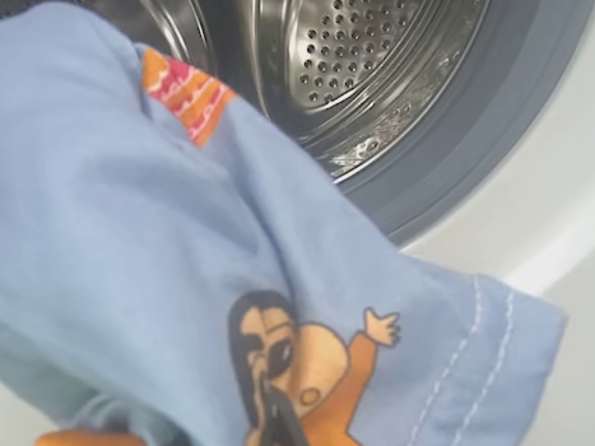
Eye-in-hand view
The segment joining the surface at (515, 261) and the surface at (478, 14) has a length of 0.145 m.
Seen from the camera, the surface at (311, 402) lies at a depth of 0.097 m.
The segment joining the surface at (494, 14) and the surface at (423, 91) has a length of 0.050 m.
The surface at (423, 91) is at a depth of 0.361 m.
Between the surface at (405, 149) and the surface at (407, 214), the distance is 0.036 m.
